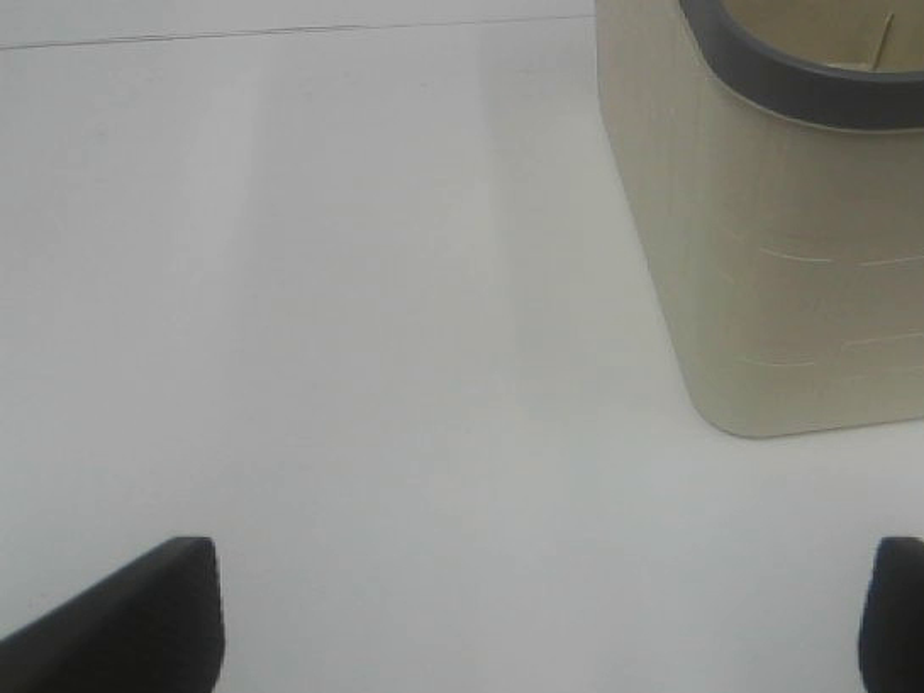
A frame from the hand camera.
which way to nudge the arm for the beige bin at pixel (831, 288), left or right Right!
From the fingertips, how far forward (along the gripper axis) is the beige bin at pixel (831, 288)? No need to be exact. Estimated 22 cm.
